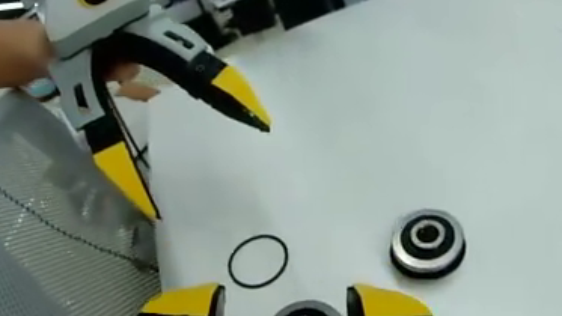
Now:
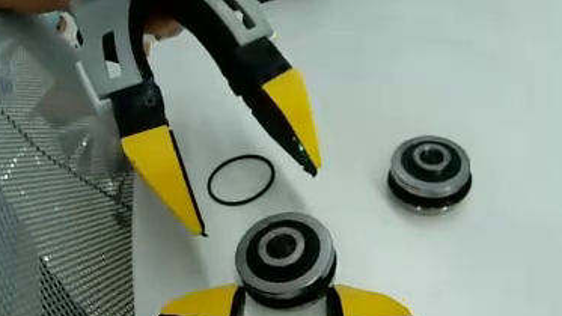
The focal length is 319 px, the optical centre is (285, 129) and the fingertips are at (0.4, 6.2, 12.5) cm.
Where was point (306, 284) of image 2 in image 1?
out of view
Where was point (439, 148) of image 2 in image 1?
[434, 223]
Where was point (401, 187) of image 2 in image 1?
[402, 265]
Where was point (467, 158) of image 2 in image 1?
[460, 227]
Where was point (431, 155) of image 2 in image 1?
[427, 232]
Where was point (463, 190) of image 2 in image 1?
[458, 258]
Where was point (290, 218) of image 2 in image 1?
[307, 306]
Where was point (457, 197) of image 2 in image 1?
[453, 266]
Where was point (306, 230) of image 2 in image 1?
out of view
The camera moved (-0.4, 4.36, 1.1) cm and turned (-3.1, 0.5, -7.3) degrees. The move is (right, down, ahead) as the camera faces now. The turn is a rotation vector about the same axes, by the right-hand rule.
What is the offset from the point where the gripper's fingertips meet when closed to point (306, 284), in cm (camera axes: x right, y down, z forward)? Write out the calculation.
In image 1: out of view, so can't triangulate
Depth ≈ 11.0 cm
Right of the camera ≈ 0.8 cm
Down from the camera ≈ 5.9 cm
Offset = (right, down, depth) - fingertips = (0.8, 5.9, 11.0) - (0.4, 6.2, 12.5) = (0.4, -0.3, -1.5) cm
Would the fingertips close on that exact spot? yes
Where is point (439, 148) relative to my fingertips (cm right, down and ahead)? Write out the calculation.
In image 1: (434, 223)
Lens distortion: too large to triangulate
Depth ≈ 14.9 cm
Right of the camera ≈ 7.8 cm
Down from the camera ≈ 1.0 cm
Offset = (right, down, depth) - fingertips = (7.8, 1.0, 14.9) - (0.4, 6.2, 12.5) = (7.4, -5.2, 2.4) cm
Would the fingertips close on that exact spot? no
